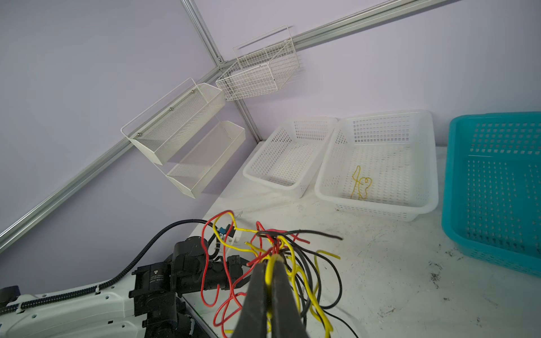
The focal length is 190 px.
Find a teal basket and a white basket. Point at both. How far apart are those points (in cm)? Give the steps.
Teal basket: at (491, 220), depth ≈ 41.0 cm
White basket: at (386, 142), depth ≈ 65.8 cm
Offset across the image ≈ 19.6 cm
Depth offset = 65.8 − 41.0 = 24.8 cm
Straight-line distance = √(offset across the image² + depth offset²) = √(19.6² + 24.8²) = 31.6 cm
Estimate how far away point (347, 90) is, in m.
0.64
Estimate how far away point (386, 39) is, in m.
0.50
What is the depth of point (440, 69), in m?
0.48
